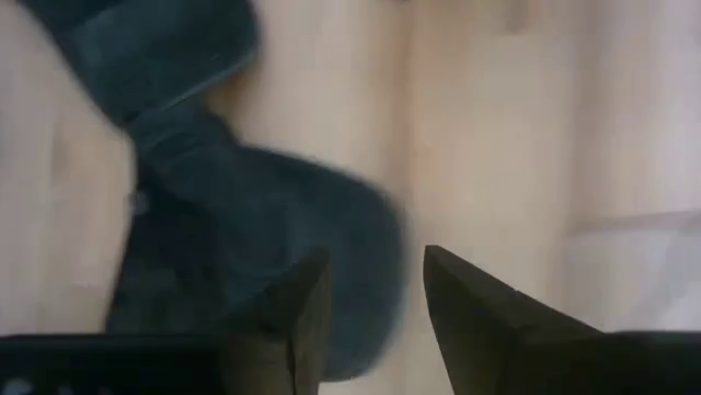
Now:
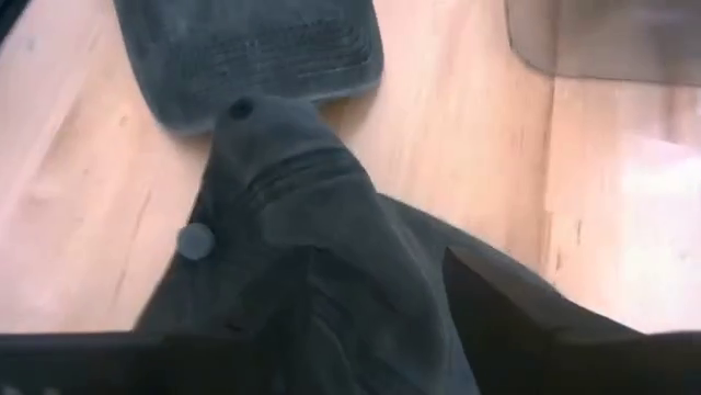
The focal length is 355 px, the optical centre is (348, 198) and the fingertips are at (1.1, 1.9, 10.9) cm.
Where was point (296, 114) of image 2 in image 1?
[181, 120]
